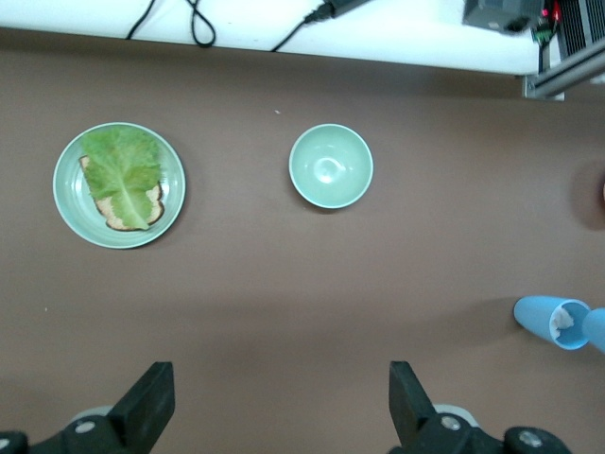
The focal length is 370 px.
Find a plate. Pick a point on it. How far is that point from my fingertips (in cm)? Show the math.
Where the fingertips would meet: at (282, 369), depth ≈ 16.4 cm
Plate: at (78, 212), depth ≈ 57.8 cm
Forward = object depth - fingertip depth = 57.8 - 16.4 = 41.4 cm
Right of the fingertips ≈ -35.0 cm
Down from the fingertips ≈ -9.2 cm
Distance = √(forward² + right² + down²) = √(41.4² + (-35.0)² + (-9.2)²) = 55.0 cm
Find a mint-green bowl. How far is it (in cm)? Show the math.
Position in the image: (331, 156)
Edge pixels: (331, 124), (331, 208)
Span in the image = 208 - 124 = 84 px
True span ≈ 13.6 cm
Distance from the camera = focal length · true span / span in the image = 370 · 13.6 / 84 = 59.9 cm
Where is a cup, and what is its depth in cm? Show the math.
Position in the image: (539, 312)
Edge pixels: (548, 341), (555, 296)
Span in the image = √((555 - 548)² + (341 - 296)²) = 46 px
True span ≈ 7.5 cm
Distance from the camera = focal length · true span / span in the image = 370 · 7.5 / 46 = 60.3 cm
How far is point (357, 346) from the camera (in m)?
0.640
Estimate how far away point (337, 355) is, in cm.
63.6
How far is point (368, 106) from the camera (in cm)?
64.5
